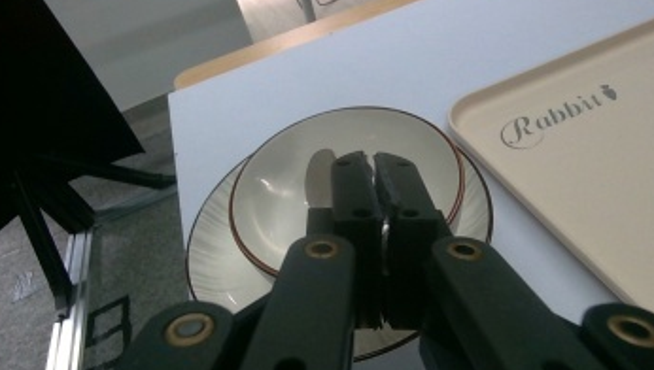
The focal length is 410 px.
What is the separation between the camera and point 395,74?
39.7cm

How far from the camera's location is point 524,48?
38.1 cm

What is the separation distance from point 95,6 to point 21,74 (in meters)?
0.582

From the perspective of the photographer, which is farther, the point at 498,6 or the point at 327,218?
the point at 498,6

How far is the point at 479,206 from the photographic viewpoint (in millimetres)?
223

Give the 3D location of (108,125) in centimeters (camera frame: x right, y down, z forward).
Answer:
(-67.2, -18.3, 129.3)

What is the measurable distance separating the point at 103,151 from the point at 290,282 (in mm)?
1468

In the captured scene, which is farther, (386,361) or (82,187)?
(82,187)

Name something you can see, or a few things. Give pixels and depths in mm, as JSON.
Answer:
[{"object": "larger rimmed plate", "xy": [214, 255], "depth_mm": 252}, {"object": "small bowl", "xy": [271, 193], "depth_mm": 232}]

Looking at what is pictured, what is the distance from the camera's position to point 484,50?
0.393m

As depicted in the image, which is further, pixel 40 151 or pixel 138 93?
pixel 138 93

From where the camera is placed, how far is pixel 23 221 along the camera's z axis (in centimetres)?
120.5

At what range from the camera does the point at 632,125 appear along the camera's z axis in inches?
10.92

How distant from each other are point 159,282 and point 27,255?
58.9 cm

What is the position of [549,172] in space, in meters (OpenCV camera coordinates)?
(0.147, -0.008, 0.265)

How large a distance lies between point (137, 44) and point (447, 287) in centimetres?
190.1

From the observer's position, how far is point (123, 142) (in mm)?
1350

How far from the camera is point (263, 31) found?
233.3 cm
